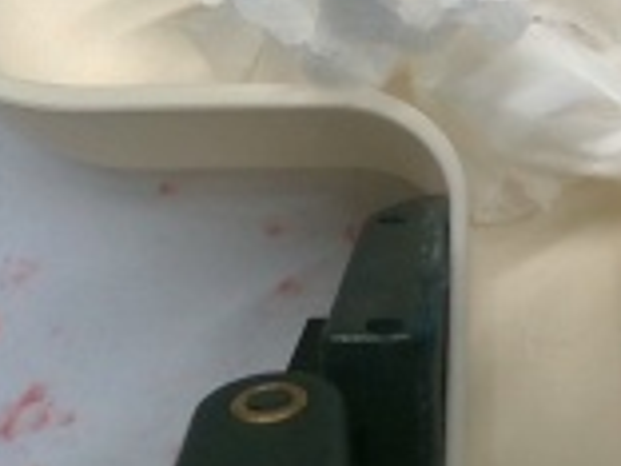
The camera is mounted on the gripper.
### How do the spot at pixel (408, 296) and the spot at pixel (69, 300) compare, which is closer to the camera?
the spot at pixel (408, 296)

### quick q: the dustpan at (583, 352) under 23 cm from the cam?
yes

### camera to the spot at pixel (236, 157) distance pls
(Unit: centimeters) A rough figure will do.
~11 cm

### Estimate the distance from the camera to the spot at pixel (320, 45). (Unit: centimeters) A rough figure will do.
~10 cm

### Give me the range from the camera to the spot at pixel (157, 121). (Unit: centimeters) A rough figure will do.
~10 cm

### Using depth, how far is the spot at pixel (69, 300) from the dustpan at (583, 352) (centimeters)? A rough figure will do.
~8 cm

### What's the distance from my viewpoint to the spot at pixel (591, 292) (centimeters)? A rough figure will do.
~10 cm

